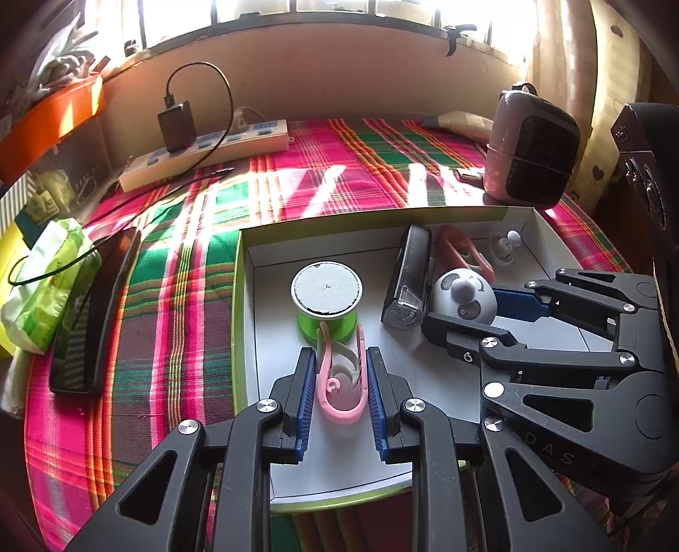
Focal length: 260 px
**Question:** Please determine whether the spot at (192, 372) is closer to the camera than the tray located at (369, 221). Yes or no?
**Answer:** yes

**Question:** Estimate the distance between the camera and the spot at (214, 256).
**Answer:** 0.179 m

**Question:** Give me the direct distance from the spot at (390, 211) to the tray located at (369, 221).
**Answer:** 0.015 m

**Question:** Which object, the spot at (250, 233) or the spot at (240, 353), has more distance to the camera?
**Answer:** the spot at (250, 233)

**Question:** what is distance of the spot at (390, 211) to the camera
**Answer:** 0.158 m

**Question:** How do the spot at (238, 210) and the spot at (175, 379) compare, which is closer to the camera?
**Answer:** the spot at (175, 379)

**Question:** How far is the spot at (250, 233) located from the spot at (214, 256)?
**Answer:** 0.051 m

